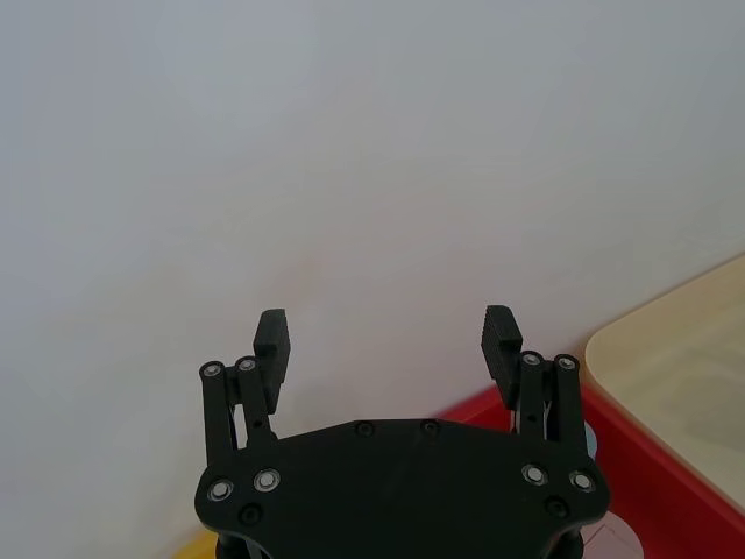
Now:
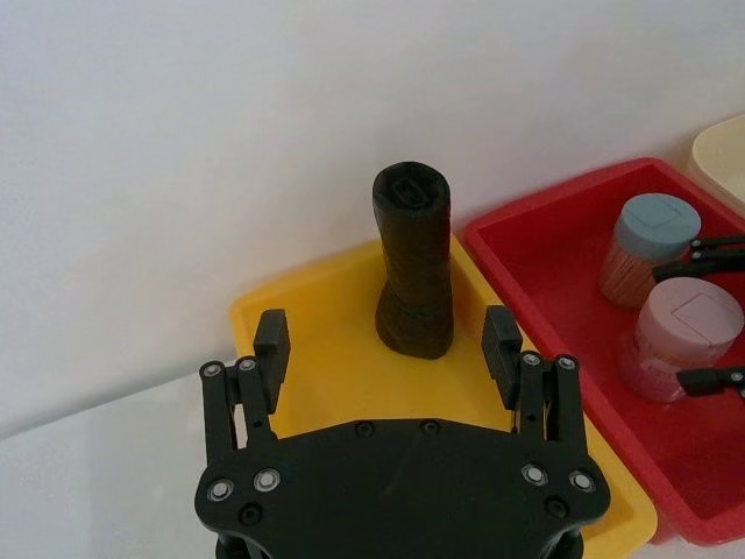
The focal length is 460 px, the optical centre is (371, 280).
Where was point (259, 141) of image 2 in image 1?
[178, 421]
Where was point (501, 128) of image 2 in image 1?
[408, 368]
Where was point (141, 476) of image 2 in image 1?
out of view
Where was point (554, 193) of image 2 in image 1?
[472, 407]
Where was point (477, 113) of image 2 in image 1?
[383, 362]
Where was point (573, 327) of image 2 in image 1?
hidden
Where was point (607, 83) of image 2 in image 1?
hidden
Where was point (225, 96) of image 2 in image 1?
[141, 395]
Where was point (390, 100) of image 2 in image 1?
[299, 368]
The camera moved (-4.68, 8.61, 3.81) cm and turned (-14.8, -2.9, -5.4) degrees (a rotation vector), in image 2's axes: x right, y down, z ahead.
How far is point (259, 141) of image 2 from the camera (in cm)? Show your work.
In image 1: (178, 421)
Lens distortion: small
With the camera's turn undone = (178, 421) rotated by (14.8, 2.9, 5.4) degrees = (205, 280)
Disparity in y = 280 - 141 = 139 px
Pixels from centre = 280 - 280 = 0 px
Depth = (focal length · move down - pixels from centre · move ahead) / disparity = (460 · 8.61 - 0 · 3.81) / 139 = (3960.6 - 0) / 139 = 3960.6 / 139 = 28.5 cm
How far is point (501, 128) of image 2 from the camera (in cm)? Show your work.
In image 1: (408, 368)
Lens distortion: small
With the camera's turn undone = (408, 368) rotated by (14.8, 2.9, 5.4) degrees = (428, 253)
Disparity in y = 253 - 128 = 125 px
Pixels from centre = 253 - 280 = -27 px
Depth = (focal length · move down - pixels from centre · move ahead) / disparity = (460 · 8.61 - (-27) · 3.81) / 125 = (3960.6 - (-102.87)) / 125 = 4063.47 / 125 = 32.5 cm
